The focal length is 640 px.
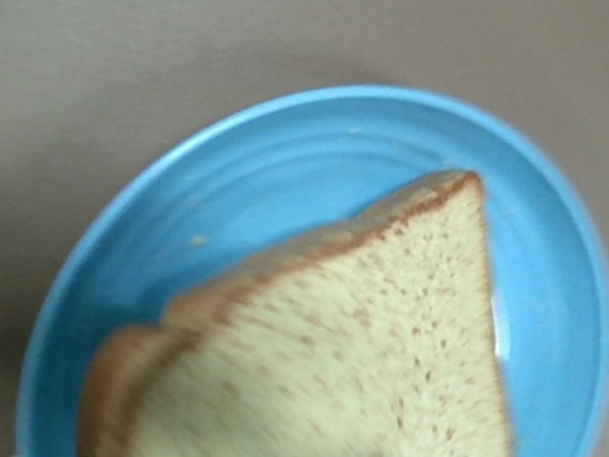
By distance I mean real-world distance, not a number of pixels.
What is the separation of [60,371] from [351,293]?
0.086 m

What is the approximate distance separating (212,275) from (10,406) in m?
0.074

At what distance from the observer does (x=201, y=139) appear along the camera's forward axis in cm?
17.7

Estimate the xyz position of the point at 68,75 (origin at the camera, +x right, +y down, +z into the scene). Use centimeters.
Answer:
(-6.6, -4.3, 18.3)

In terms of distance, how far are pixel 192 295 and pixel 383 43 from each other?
101 mm

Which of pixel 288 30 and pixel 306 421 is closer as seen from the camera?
pixel 306 421

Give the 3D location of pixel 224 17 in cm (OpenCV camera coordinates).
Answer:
(-2.4, -6.2, 19.4)

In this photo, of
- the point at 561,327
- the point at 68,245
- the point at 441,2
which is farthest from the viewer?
the point at 561,327

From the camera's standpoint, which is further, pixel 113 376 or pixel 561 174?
pixel 561 174

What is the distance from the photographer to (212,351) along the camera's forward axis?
0.169m

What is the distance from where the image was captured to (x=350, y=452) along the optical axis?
0.178 meters

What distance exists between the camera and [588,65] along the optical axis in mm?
238

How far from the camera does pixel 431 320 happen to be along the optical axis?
194 mm

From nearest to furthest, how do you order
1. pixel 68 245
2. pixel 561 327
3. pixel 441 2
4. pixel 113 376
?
1. pixel 113 376
2. pixel 68 245
3. pixel 441 2
4. pixel 561 327

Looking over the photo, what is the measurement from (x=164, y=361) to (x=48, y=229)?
5.5 cm

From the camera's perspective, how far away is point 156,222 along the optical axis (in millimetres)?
183

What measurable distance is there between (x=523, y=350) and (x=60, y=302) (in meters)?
0.166

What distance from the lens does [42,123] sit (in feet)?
0.601

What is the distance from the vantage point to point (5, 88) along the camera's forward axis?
17.9 cm

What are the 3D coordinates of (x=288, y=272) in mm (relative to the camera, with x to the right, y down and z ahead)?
(-4, 12, 179)

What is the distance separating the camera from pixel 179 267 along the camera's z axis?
0.630ft

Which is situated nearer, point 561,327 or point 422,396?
point 422,396

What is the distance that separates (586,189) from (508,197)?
0.048m
